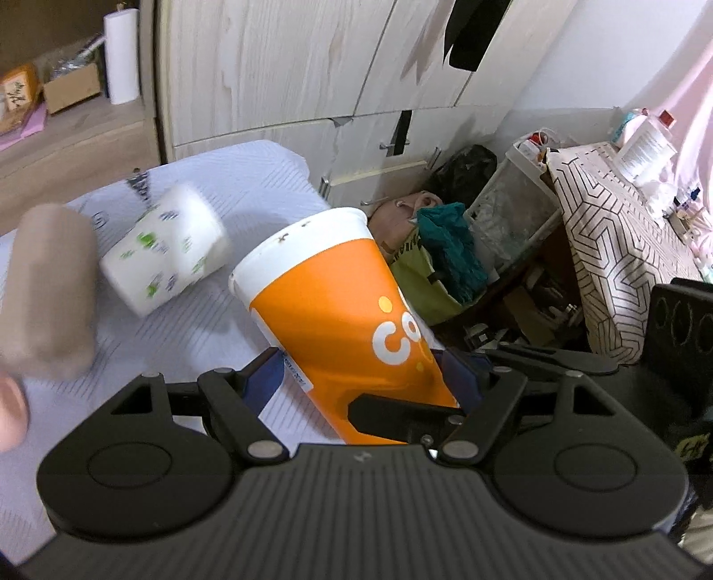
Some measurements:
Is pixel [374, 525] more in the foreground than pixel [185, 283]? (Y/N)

Y.

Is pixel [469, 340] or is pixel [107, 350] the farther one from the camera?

Pixel [469, 340].

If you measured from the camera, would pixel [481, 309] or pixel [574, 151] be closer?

Pixel [574, 151].

